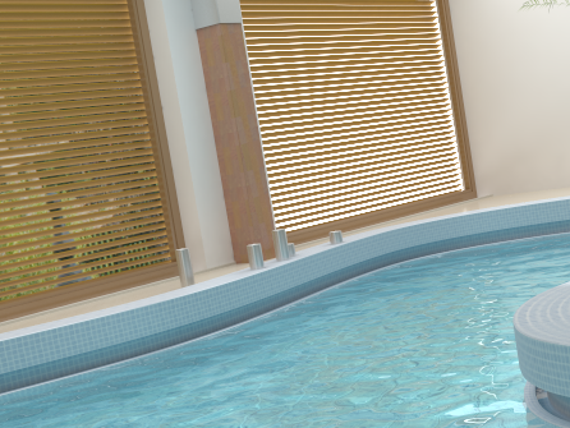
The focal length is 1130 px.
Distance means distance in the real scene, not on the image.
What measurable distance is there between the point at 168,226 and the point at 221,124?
106 cm

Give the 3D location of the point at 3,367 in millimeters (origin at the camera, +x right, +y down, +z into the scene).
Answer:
(-1742, 950, 7050)

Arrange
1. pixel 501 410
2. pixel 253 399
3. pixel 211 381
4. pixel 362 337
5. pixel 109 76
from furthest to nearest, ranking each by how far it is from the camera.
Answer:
pixel 109 76
pixel 362 337
pixel 211 381
pixel 253 399
pixel 501 410

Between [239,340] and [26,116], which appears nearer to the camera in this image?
[239,340]

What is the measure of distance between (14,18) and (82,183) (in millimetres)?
1485

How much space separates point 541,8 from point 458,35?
1.19 meters

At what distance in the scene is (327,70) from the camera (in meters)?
12.8

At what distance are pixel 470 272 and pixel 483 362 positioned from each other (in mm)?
3602

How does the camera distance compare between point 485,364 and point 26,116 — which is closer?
point 485,364

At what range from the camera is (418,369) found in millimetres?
5760

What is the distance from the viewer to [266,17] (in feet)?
39.8

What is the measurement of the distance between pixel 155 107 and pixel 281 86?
2160 millimetres

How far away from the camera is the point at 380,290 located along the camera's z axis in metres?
9.05

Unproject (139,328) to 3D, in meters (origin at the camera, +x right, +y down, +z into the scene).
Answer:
(-0.97, 0.77, 7.64)

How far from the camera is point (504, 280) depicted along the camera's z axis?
27.8ft

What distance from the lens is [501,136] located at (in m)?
14.2

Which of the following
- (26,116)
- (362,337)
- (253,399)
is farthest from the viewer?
(26,116)

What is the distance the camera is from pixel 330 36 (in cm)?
1282

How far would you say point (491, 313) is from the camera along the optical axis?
7100 millimetres

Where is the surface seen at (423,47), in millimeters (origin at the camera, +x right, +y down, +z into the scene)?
(1763, -2107, 14404)

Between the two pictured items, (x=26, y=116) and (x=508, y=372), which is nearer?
(x=508, y=372)

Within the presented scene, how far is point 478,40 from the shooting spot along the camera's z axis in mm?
14246

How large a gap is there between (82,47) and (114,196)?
4.37 ft
